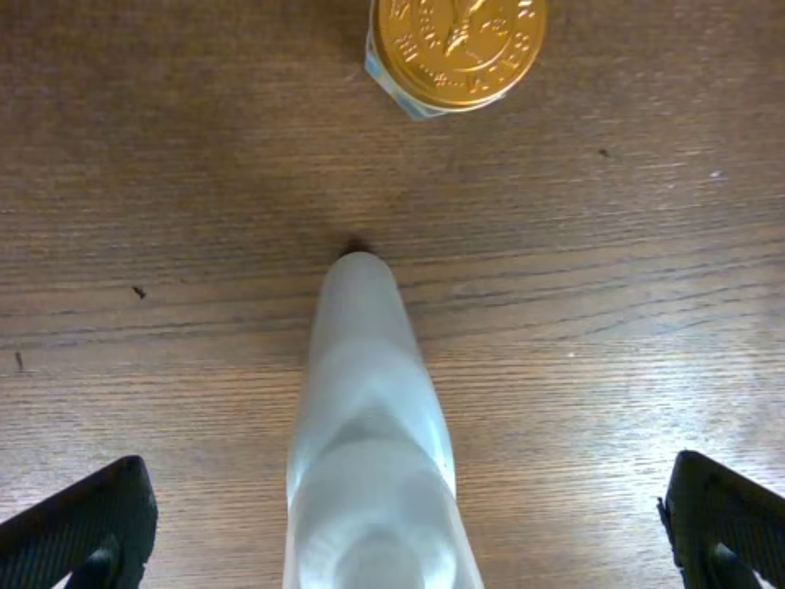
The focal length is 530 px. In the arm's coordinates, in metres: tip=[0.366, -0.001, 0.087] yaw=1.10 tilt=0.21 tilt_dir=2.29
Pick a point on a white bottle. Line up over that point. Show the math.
White bottle: at (375, 530)
Spot straight below the gripper: (409, 483)
Gap right in the picture ≈ -0.006 m
Gap up in the picture ≈ 0.003 m
Picture right, in the arm's axes = (cos(yaw), sin(yaw)) = (cos(1.10), sin(1.10)) = (0.454, 0.891)
Picture up, in the arm's axes = (-sin(yaw), cos(yaw)) = (-0.891, 0.454)
Move = gap right × picture right + gap up × picture up = -0.006 × (0.454, 0.891) + 0.003 × (-0.891, 0.454) = (-0.005, -0.004) m
New position = tip + move = (0.366, -0.001) + (-0.005, -0.004) = (0.361, -0.005) m
Distance to move = √((-0.005)² + (-0.004)²) = 0.006 m
Already lined up (within 0.02 m)? 0.006 < 0.02, so yes
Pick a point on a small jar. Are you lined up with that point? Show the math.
Small jar: at (452, 48)
Spot straight below the gripper: (409, 483)
Gap right in the picture ≈ 0.012 m
Gap up in the picture ≈ 0.080 m
Picture right, in the arm's axes = (cos(yaw), sin(yaw)) = (cos(1.10), sin(1.10)) = (0.454, 0.891)
Picture up, in the arm's axes = (-sin(yaw), cos(yaw)) = (-0.891, 0.454)
Move = gap right × picture right + gap up × picture up = 0.012 × (0.454, 0.891) + 0.080 × (-0.891, 0.454) = (-0.066, 0.047) m
New position = tip + move = (0.366, -0.001) + (-0.066, 0.047) = (0.300, 0.046) m
Distance to move = √((-0.066)² + 0.047²) = 0.081 m
Lined up (within 0.02 m)? 0.081 ≥ 0.02, so no
